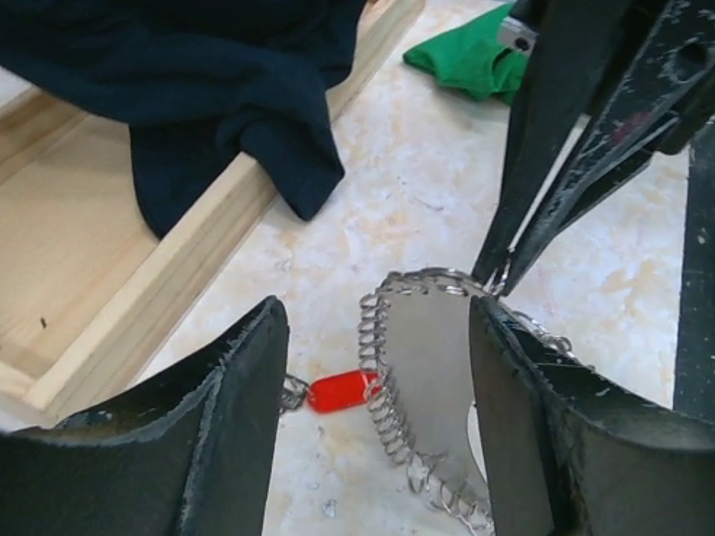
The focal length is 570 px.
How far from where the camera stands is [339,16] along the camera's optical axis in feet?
1.582

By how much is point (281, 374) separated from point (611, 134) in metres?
0.106

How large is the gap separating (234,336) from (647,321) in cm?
33.0

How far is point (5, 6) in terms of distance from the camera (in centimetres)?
34.4

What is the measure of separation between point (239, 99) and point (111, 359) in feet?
0.645

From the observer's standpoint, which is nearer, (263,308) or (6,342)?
(263,308)

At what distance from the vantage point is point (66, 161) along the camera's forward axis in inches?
19.27

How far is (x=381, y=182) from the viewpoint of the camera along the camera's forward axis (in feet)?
1.519

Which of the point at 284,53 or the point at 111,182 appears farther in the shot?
the point at 111,182

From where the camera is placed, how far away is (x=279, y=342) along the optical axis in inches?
5.36

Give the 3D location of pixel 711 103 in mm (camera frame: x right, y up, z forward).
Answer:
(109, 51, 168)

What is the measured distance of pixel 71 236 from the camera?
43.4 centimetres

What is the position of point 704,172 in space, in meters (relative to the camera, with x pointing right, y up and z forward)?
(0.296, 0.082, 0.469)

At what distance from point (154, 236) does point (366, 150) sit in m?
0.188

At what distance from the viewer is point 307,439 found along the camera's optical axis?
33.1cm

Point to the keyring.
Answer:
(371, 352)

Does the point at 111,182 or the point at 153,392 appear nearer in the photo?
the point at 153,392

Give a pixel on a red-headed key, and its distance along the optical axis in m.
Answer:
[342,391], 0.345 m

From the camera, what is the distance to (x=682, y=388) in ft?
1.145
